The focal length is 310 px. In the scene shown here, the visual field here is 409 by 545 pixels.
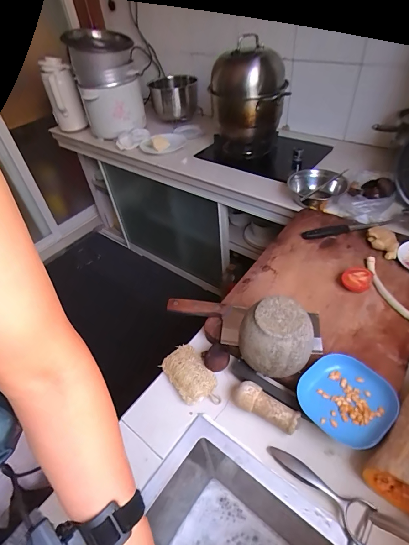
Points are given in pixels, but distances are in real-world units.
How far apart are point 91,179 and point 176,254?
0.78 meters

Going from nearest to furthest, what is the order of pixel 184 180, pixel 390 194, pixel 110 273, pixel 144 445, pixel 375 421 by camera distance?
pixel 375 421 → pixel 144 445 → pixel 390 194 → pixel 184 180 → pixel 110 273

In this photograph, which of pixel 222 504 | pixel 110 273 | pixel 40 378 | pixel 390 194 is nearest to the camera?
pixel 40 378

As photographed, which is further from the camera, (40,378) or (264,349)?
(264,349)

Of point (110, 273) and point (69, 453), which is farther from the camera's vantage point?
point (110, 273)

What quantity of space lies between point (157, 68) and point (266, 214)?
119.1 cm

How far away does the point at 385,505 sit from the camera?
1.362 feet

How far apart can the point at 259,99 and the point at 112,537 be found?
1.14 m

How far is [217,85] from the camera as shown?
1176mm

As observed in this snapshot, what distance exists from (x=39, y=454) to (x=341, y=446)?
16.27 inches

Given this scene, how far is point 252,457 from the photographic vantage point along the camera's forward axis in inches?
18.64

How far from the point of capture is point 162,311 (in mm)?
1934

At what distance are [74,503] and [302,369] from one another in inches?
14.89

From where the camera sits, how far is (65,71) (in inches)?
56.48

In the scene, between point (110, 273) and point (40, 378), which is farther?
point (110, 273)

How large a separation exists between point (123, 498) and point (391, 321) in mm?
527

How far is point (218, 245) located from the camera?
1.39m

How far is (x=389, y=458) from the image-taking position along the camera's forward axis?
0.40 meters

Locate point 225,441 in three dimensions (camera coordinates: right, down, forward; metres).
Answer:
(0.034, 0.270, 0.497)

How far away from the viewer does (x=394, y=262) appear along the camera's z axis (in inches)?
26.94

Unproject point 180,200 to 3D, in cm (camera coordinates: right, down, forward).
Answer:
(-10.7, -31.8, 136.7)

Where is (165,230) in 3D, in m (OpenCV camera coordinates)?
(-0.209, -0.224, 1.645)

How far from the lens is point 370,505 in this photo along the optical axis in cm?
42.0
